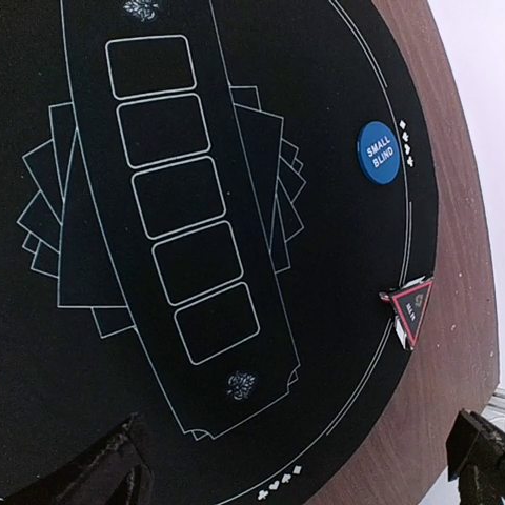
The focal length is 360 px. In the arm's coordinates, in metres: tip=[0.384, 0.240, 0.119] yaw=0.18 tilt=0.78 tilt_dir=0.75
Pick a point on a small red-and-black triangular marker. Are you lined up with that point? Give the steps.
Small red-and-black triangular marker: pixel (411, 309)
Spot straight below the gripper: (175, 353)
Offset right in the picture: about 0.195 m
Offset up in the picture: about -0.002 m
Picture right, in the arm's axes = (cos(yaw), sin(yaw)) = (cos(0.18), sin(0.18)) = (0.984, 0.179)
Picture up, in the arm's axes = (-sin(yaw), cos(yaw)) = (-0.179, 0.984)
Move = offset right * picture right + offset up * picture up = 0.195 * (0.984, 0.179) + (-0.002) * (-0.179, 0.984) = (0.192, 0.033) m
Target = tip + move = (0.384, 0.240) + (0.192, 0.033) = (0.576, 0.273) m
Length of the move = sqrt(0.192^2 + 0.033^2) = 0.195 m
Lined up (within 0.02 m)? 0.195 >= 0.02, so no
